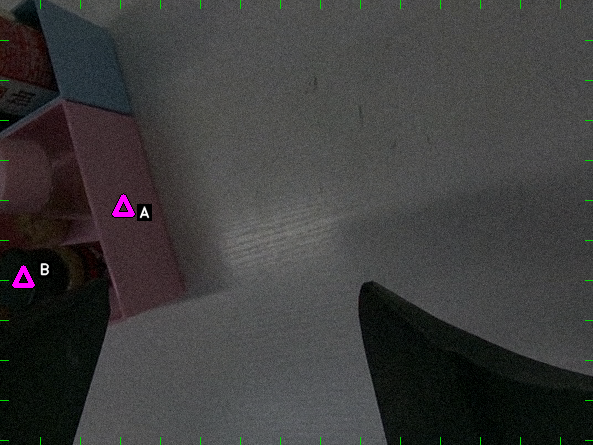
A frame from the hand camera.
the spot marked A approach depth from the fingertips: 12.7 centimetres
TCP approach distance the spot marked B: 6.2 centimetres
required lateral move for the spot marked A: left
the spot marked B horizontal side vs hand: left
